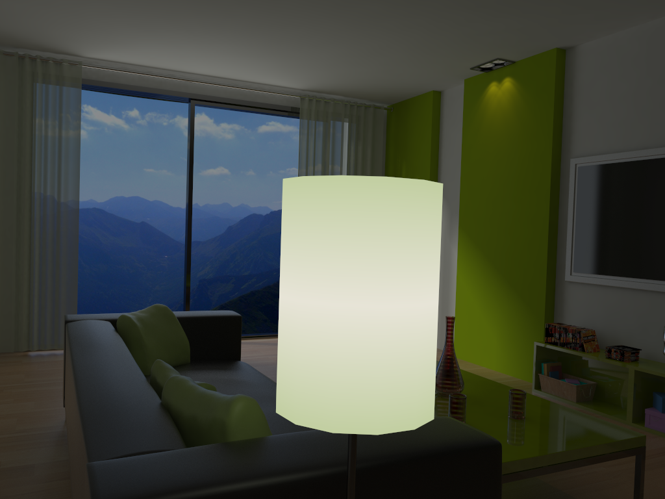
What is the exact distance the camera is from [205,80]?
226 inches

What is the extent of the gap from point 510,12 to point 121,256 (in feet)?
30.8

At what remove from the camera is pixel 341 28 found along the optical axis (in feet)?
13.7

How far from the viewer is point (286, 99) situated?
20.1ft

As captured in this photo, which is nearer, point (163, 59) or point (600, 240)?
point (600, 240)

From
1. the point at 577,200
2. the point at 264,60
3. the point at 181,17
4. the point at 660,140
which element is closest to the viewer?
the point at 660,140

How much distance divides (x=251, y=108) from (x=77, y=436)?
15.6 ft

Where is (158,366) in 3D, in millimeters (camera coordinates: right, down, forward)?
(-630, 425, 2089)

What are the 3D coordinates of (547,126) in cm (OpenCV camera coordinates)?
(169, -96, 451)

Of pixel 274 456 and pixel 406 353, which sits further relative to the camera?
pixel 274 456

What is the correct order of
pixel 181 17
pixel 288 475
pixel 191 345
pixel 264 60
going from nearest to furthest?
pixel 288 475 < pixel 191 345 < pixel 181 17 < pixel 264 60

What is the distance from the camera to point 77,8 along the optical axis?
396 centimetres

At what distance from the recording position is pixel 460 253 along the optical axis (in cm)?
545

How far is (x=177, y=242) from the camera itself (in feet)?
38.6

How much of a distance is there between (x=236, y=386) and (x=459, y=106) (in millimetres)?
3889

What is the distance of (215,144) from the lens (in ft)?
39.1

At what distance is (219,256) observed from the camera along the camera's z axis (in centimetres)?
1203

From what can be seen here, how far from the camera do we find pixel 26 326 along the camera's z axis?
5.04m

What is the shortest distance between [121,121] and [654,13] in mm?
9774

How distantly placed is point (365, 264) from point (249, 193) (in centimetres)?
1142

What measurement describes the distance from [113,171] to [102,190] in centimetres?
42

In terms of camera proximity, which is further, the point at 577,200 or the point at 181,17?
the point at 577,200

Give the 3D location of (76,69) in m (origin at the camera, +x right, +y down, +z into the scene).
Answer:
(-2.27, -1.60, 5.11)
